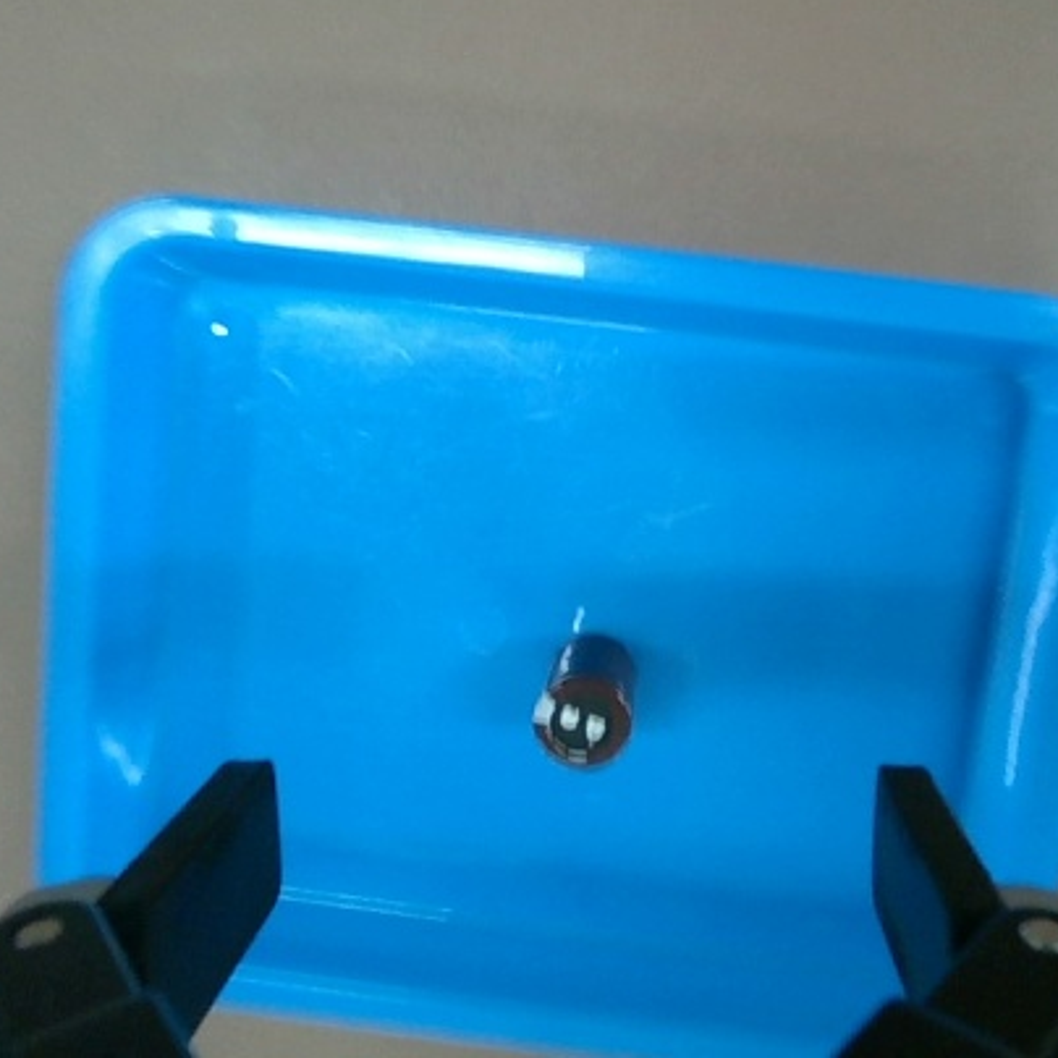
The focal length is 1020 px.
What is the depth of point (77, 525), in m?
0.319
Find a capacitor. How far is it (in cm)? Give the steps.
Position in the image: (582, 716)
Endpoints: (541, 697), (632, 703)
Span in pixels = √((632 - 541)² + (703 - 697)²) = 91 px
True span ≈ 2.8 cm
Depth = focal length × true span / span in pixels = 1020 × 2.8 / 91 = 31.4 cm
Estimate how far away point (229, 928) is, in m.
0.134
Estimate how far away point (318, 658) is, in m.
0.349
